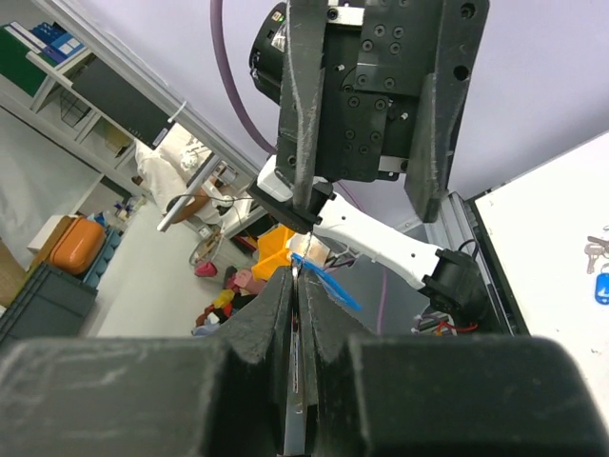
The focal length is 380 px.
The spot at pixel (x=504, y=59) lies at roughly 0.630 meters from the camera.
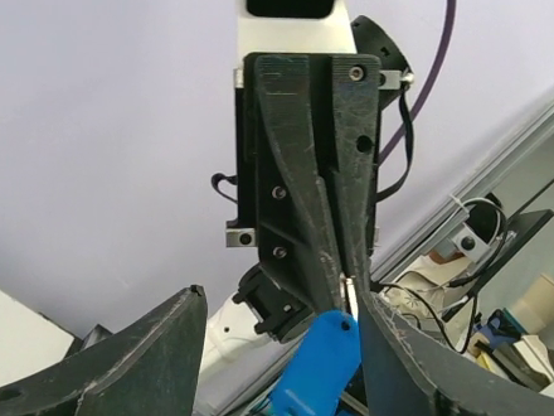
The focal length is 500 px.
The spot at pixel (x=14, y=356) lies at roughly 0.709 meters from the camera.
